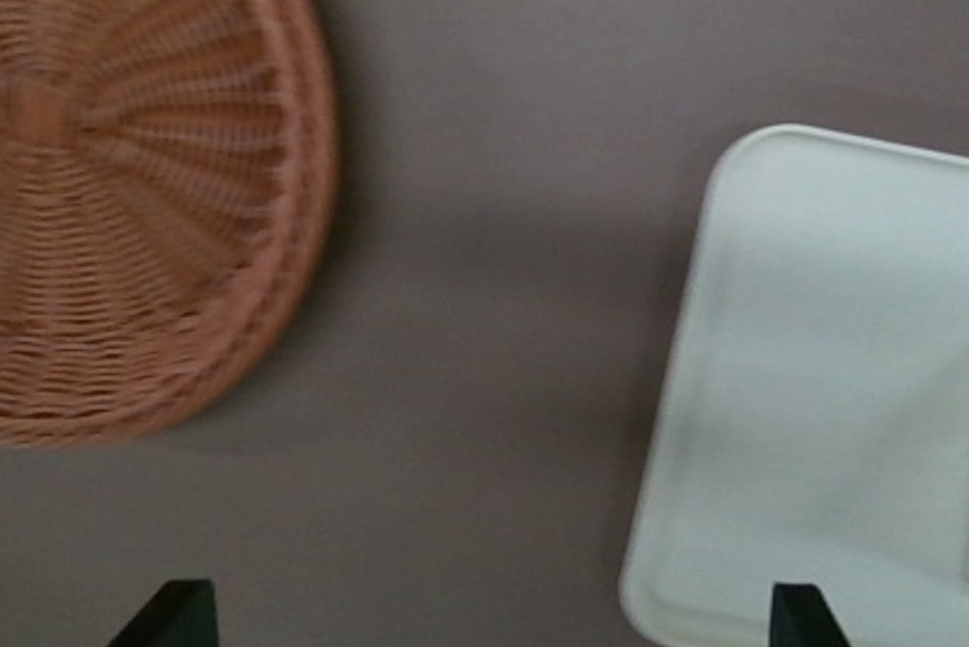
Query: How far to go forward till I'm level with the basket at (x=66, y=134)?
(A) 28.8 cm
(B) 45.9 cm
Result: A
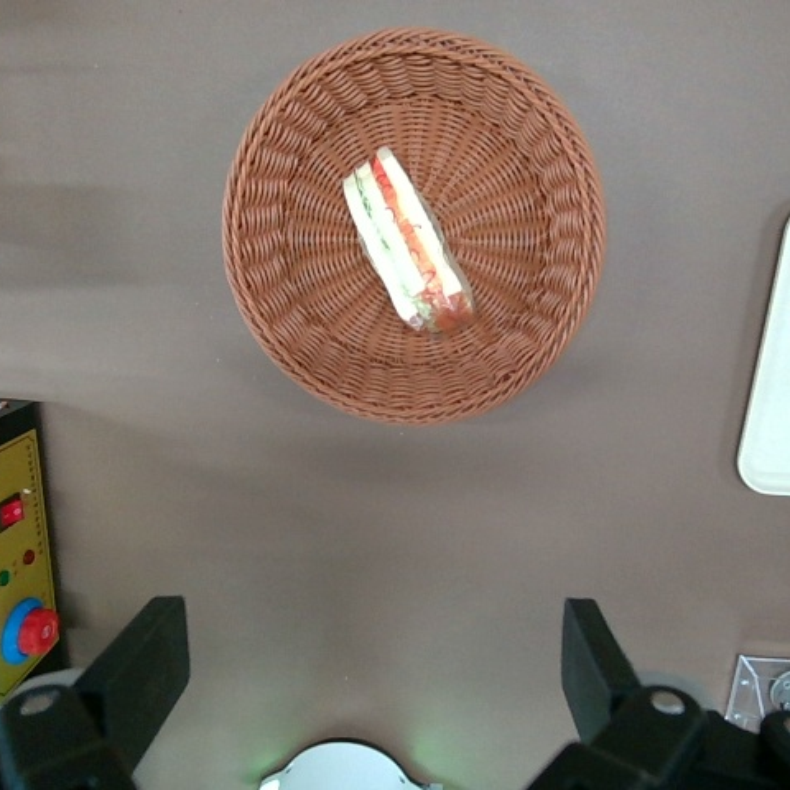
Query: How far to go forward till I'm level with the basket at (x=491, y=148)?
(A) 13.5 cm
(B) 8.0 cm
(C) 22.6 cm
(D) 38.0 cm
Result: D
